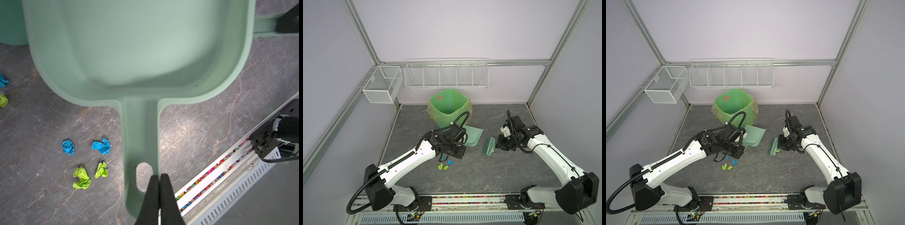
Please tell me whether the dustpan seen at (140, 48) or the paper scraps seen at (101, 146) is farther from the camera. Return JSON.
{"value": "paper scraps"}
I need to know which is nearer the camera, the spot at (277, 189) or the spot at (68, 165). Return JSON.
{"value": "spot at (68, 165)"}
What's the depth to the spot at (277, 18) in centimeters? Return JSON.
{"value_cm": 13.5}
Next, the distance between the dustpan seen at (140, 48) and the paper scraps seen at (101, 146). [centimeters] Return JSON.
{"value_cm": 20.5}
